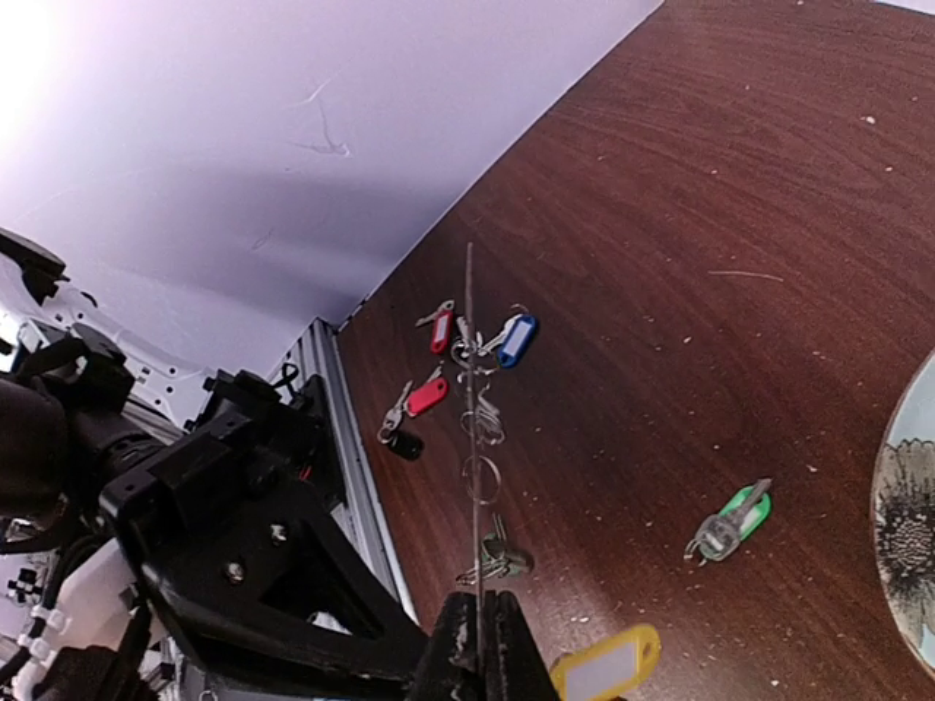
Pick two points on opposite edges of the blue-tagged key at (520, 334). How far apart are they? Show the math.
Real span ~ 5.0 cm
Opposite edges: (502, 367), (532, 315)
Span in pixels = sqrt((532 - 502)**2 + (367 - 315)**2) = 60 px
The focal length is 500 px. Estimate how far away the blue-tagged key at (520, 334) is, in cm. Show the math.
Distance = focal length * real span / span in pixels = 500 * 5.0 / 60 = 41.7 cm
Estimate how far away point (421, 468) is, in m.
0.422
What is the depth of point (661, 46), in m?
0.470
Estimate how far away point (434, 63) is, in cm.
54.4
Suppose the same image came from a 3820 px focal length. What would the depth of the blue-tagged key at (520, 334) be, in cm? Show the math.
Distance = focal length * real span / span in pixels = 3820 * 5.0 / 60 = 318.3 cm
